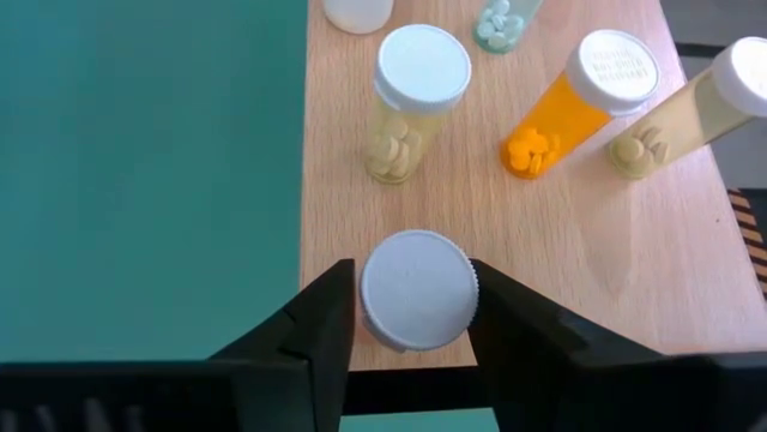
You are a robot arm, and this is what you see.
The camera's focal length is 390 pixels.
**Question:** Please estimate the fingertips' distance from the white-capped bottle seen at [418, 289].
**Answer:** around 2.2cm

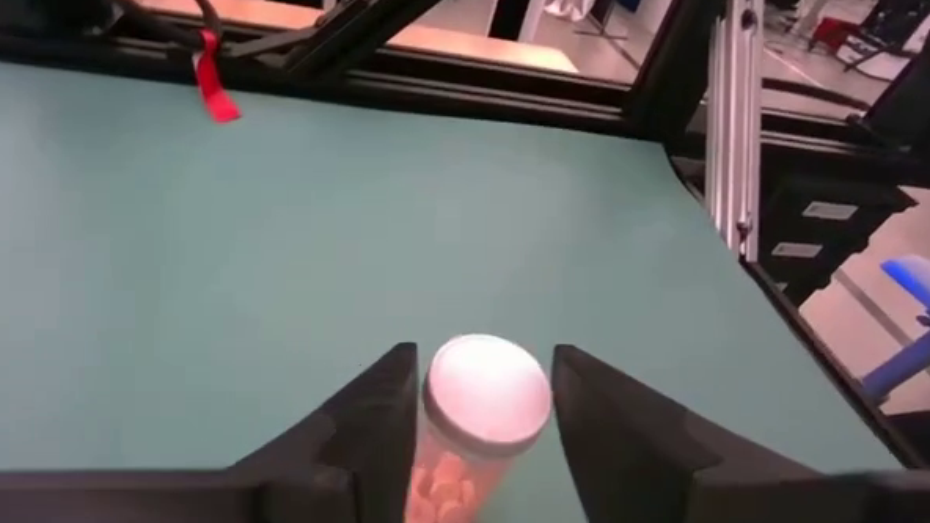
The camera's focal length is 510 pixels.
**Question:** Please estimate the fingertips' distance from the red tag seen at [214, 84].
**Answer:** around 24.1cm

